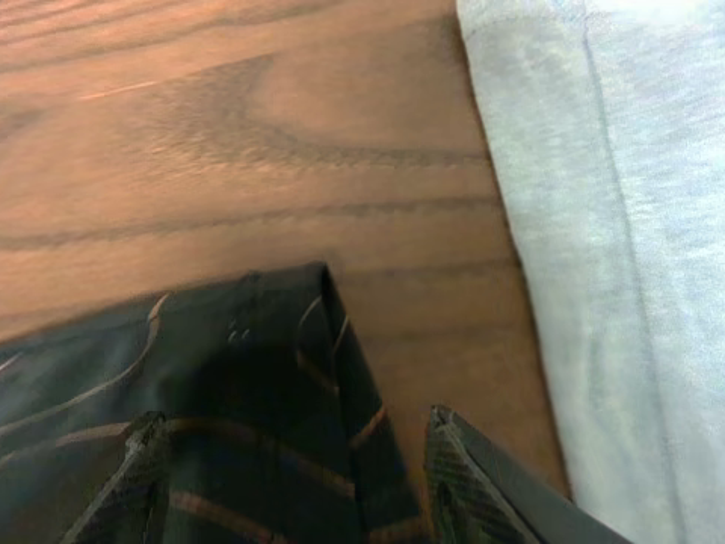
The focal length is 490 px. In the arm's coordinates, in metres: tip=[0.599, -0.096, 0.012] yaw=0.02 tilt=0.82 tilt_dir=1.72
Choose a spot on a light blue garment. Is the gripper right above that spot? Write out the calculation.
Light blue garment: at (627, 88)
Going straight down, the gripper lands at: (302, 452)
Offset right in the image ≈ 0.086 m
Offset up in the image ≈ 0.089 m
Image right, in the arm's axes = (cos(yaw), sin(yaw)) = (cos(0.02), sin(0.02)) = (1.000, 0.020)
Image up, in the arm's axes = (-sin(yaw), cos(yaw)) = (-0.020, 1.000)
Move = offset right · image right + offset up · image up = 0.086 · (1.000, 0.020) + 0.089 · (-0.020, 1.000) = (0.084, 0.091) m
Goal = tip + move = (0.599, -0.096) + (0.084, 0.091) = (0.683, -0.005) m
Length of the move = √(0.084² + 0.091²) = 0.124 m
Lined up (within 0.02 m)? 0.124 ≥ 0.02, so no
